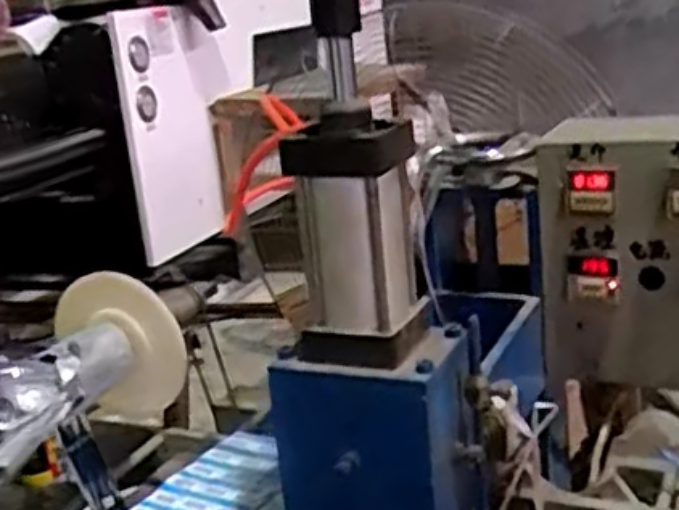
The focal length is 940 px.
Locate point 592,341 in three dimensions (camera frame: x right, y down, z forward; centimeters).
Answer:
(25.4, 8.7, 95.1)

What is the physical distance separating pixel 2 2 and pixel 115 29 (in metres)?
0.253

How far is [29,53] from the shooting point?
200.0cm

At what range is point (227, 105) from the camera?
7.017 ft

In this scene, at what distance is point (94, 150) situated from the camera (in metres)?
2.104

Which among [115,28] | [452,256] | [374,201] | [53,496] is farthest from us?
[115,28]

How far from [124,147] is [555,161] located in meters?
1.414

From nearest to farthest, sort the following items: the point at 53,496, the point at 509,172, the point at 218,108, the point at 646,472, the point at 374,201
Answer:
the point at 374,201, the point at 646,472, the point at 509,172, the point at 53,496, the point at 218,108

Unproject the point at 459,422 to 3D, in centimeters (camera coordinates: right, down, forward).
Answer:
(9.1, 12.7, 71.6)

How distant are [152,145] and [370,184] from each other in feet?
7.390

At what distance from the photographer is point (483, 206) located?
98.1cm

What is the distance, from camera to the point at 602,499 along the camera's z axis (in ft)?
2.478

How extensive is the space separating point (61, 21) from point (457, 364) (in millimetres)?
1559

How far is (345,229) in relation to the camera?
25.92 inches

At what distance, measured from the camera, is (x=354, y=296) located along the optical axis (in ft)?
2.249

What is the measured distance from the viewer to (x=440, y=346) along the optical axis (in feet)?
2.354

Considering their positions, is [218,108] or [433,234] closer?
[433,234]

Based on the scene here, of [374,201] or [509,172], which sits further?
[509,172]

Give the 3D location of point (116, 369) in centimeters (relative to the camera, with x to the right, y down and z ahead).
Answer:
(-19.4, 9.9, 80.9)

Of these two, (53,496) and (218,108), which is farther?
(218,108)

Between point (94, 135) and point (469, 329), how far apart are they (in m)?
1.564

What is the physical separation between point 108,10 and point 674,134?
1385 mm

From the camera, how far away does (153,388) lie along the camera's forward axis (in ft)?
2.716
